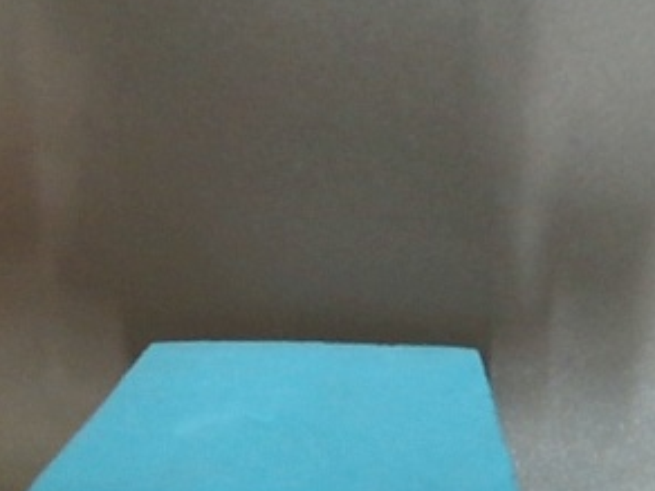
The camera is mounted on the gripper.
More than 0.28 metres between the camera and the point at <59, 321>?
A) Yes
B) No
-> B) No
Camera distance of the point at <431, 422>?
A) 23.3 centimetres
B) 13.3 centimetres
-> B) 13.3 centimetres
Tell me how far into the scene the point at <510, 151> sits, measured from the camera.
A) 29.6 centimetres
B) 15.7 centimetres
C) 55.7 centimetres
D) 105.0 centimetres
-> B) 15.7 centimetres
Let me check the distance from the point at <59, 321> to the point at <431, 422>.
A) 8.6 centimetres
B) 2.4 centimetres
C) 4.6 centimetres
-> A) 8.6 centimetres
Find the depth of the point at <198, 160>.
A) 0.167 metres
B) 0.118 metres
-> A) 0.167 metres
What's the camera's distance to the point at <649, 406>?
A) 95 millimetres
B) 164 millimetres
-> B) 164 millimetres
